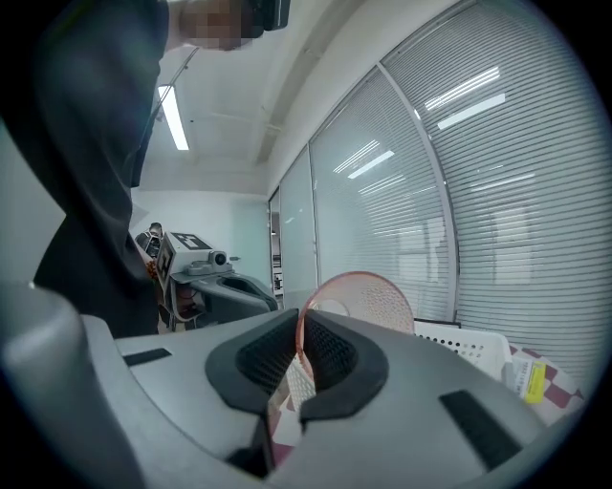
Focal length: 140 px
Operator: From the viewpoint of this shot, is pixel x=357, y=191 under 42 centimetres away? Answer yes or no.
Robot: No.
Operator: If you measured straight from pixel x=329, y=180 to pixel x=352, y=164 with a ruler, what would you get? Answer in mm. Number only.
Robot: 297
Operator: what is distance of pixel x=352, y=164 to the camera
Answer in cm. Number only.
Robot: 101.1
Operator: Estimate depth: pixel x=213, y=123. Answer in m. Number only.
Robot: 2.005
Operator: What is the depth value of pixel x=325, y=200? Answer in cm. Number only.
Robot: 133.7
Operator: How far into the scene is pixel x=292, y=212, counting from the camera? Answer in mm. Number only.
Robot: 2016
